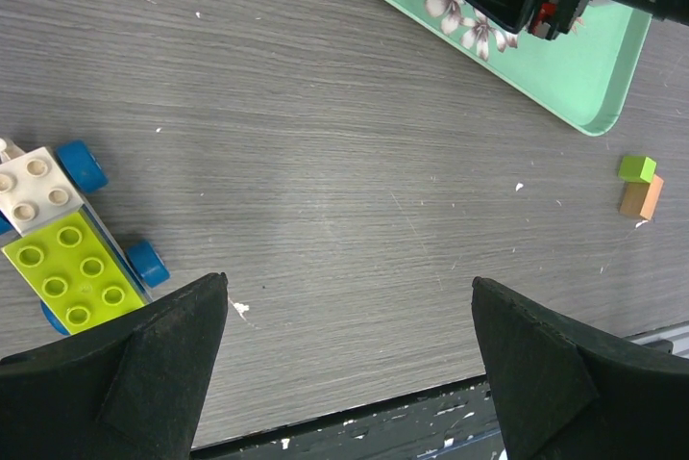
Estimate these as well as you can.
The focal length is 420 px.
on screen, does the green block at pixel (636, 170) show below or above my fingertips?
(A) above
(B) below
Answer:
A
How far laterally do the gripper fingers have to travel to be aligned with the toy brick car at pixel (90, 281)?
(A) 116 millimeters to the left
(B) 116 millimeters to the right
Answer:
A
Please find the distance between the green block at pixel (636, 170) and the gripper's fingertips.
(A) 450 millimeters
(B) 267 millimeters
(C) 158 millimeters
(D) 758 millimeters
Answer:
A
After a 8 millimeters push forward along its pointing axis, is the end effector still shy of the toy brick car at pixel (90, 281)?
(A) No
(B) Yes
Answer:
B
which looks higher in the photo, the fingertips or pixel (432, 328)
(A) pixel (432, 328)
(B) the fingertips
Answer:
B
